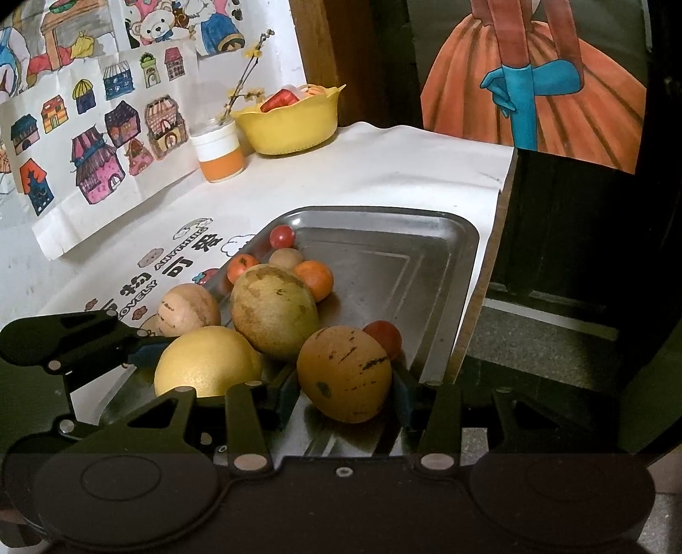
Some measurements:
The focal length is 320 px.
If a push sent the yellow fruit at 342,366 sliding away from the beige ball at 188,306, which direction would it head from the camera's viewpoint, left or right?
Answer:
right
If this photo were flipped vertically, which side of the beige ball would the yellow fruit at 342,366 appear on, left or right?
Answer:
right
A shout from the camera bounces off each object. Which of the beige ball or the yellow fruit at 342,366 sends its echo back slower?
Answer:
the beige ball
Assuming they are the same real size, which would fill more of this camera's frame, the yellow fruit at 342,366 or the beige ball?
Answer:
the yellow fruit
